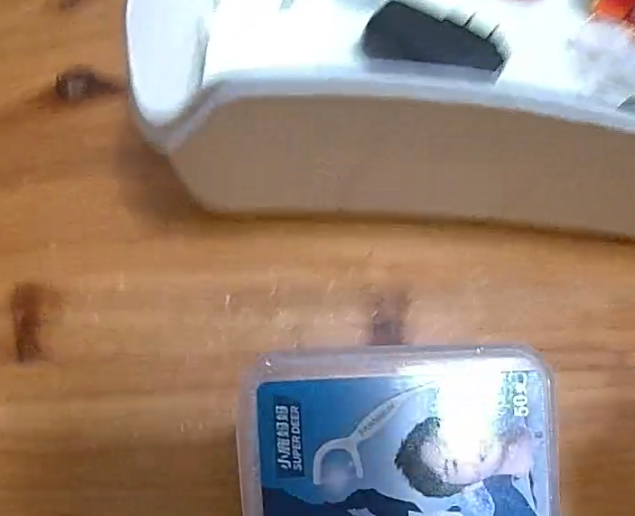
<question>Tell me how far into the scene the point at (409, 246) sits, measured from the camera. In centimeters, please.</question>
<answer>Maybe 20.4 centimeters.</answer>
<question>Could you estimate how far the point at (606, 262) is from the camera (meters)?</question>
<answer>0.207 meters from the camera.</answer>
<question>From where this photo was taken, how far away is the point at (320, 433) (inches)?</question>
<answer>Roughly 3.6 inches.</answer>
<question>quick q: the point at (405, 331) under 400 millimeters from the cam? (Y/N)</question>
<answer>Y.</answer>
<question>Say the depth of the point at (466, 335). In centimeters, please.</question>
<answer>Around 19.1 centimeters.</answer>
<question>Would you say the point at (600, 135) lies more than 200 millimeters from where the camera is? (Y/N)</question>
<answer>N.</answer>
